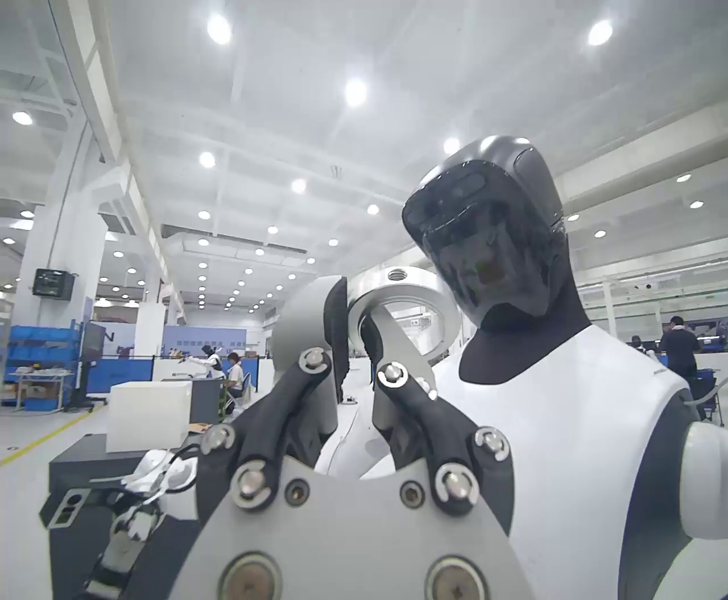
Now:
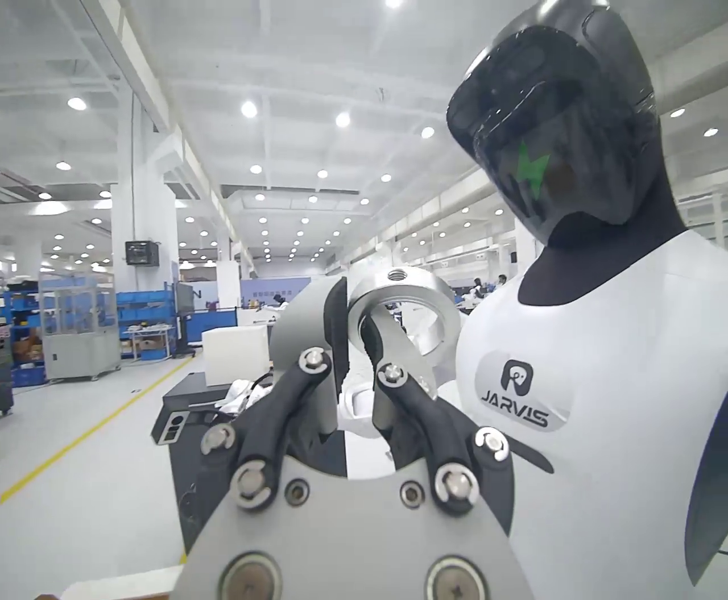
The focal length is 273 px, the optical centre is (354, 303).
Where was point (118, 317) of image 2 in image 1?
[8, 354]
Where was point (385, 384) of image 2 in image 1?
on the gripper
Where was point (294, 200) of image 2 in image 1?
[240, 250]
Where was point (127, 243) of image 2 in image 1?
[39, 270]
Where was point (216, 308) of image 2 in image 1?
[129, 355]
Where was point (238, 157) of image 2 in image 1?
[187, 201]
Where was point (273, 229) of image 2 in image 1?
[212, 275]
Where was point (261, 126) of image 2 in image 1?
[216, 178]
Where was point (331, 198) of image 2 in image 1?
[279, 253]
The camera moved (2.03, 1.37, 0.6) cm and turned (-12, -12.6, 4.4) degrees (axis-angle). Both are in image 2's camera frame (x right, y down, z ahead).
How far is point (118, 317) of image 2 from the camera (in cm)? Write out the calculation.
Same point in image 1: (8, 354)
Lens distortion: too large to triangulate
Depth by eye ≈ 545.3 cm
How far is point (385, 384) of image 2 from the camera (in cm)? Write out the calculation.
Same point in image 1: it moves with the camera, so can't triangulate
Depth by eye ≈ 8.5 cm
